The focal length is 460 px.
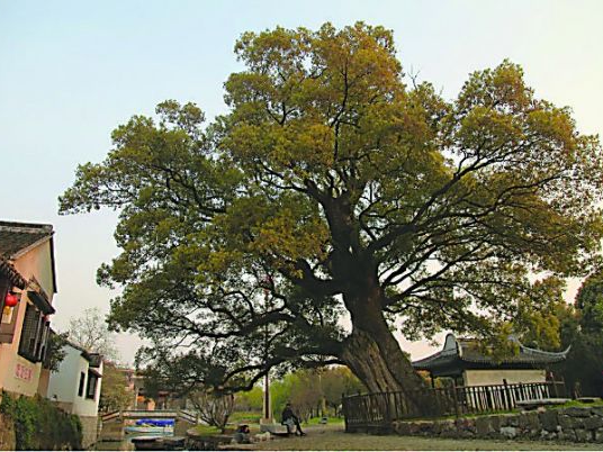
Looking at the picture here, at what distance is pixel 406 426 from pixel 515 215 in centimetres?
488

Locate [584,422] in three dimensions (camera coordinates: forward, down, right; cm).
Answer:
(634, 269, 387)

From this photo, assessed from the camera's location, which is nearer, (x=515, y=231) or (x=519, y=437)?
(x=519, y=437)

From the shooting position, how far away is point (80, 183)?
10140 mm

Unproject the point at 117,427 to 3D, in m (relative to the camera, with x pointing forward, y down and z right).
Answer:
(24.58, 10.98, -10.01)

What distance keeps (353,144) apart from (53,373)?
14265 mm

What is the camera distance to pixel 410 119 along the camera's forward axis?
848cm

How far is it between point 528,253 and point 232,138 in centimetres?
711

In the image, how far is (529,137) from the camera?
27.4 feet

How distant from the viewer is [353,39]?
927cm

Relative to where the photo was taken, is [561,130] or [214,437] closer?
[561,130]

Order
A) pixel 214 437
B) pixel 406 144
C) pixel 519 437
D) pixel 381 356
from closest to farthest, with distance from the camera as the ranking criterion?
1. pixel 519 437
2. pixel 406 144
3. pixel 381 356
4. pixel 214 437

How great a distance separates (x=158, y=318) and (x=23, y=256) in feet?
10.7

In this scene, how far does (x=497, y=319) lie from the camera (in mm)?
12041

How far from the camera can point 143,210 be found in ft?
34.0

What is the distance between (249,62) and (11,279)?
21.8 feet

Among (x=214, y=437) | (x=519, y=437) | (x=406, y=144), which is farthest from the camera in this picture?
(x=214, y=437)

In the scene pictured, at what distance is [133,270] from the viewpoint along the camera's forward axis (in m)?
10.0

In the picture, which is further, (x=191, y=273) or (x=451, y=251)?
(x=451, y=251)

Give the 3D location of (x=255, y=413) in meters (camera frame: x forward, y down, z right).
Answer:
(45.38, 18.68, -4.56)

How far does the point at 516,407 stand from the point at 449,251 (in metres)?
4.24

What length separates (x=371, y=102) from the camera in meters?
9.54

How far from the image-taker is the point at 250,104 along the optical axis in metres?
10.4
